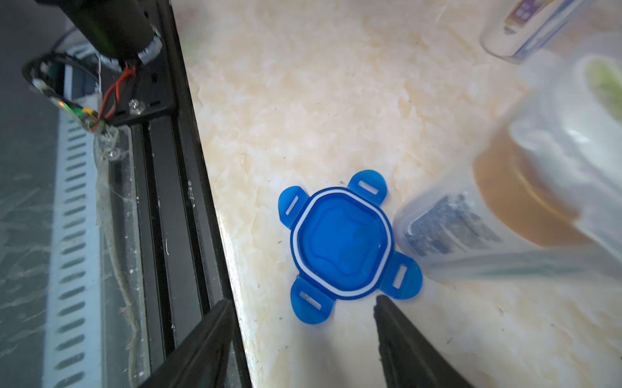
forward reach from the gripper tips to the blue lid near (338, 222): 9.8 centimeters.
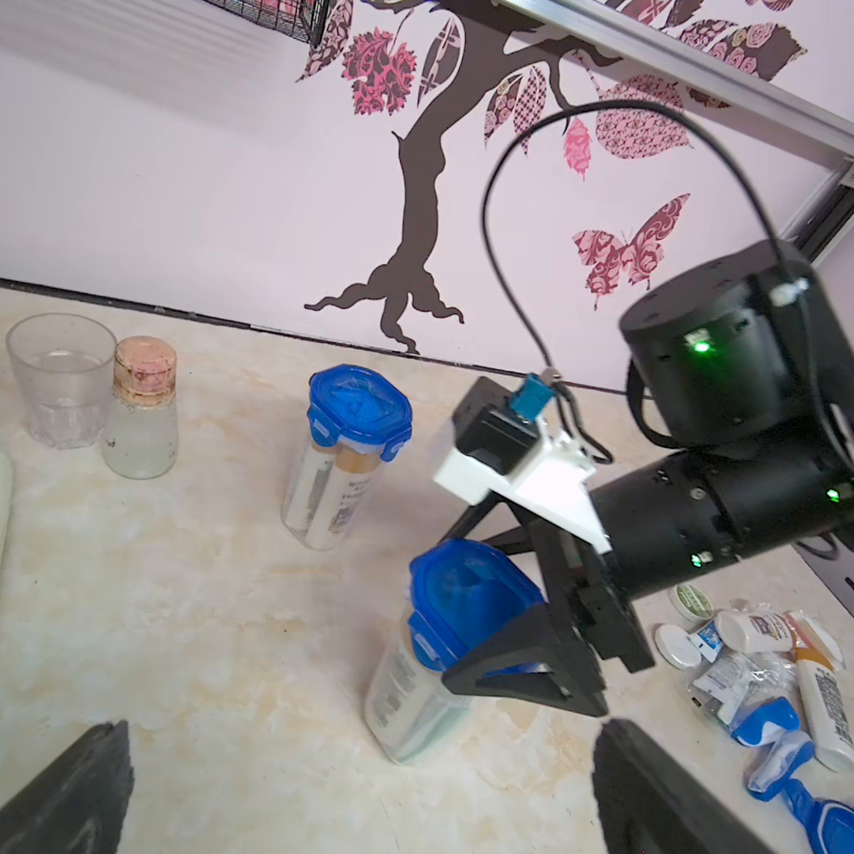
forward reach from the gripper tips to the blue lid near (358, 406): 32.8 centimeters.
